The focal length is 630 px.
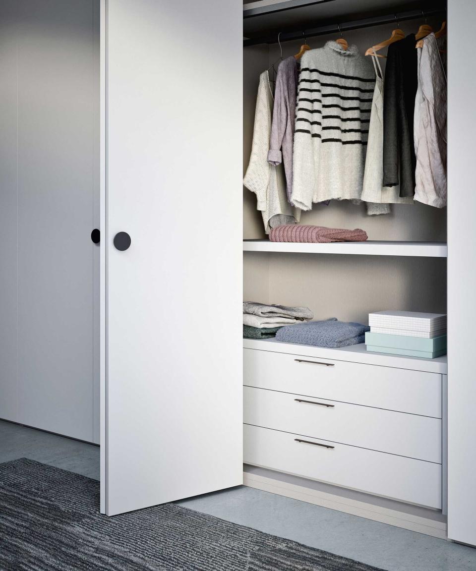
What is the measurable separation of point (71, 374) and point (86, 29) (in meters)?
1.69

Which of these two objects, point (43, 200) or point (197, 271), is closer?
point (197, 271)

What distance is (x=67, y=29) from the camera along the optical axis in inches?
121

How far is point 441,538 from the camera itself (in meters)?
2.12

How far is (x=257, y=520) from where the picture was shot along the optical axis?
7.33 ft

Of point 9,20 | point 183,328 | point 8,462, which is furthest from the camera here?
point 9,20

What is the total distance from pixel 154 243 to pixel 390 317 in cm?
91

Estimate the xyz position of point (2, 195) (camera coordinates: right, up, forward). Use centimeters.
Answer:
(-127, 49, 339)

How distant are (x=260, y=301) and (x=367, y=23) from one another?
4.41ft

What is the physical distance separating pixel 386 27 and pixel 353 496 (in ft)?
6.52

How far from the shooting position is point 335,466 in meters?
2.38

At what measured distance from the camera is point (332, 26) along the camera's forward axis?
273 cm

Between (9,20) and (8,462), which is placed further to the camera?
(9,20)

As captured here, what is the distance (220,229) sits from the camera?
97.0 inches

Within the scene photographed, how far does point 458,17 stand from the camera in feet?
6.45

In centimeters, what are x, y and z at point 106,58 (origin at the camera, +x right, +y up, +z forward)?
(-45, 77, 214)

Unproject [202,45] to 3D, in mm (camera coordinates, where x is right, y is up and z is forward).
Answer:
(-134, 907, 2375)

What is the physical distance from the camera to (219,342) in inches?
97.3

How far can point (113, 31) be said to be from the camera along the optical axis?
214cm

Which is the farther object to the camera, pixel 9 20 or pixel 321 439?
pixel 9 20

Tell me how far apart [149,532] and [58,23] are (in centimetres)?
242

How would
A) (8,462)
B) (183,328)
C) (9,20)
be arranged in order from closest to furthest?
(183,328)
(8,462)
(9,20)

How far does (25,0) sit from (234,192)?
1712 mm
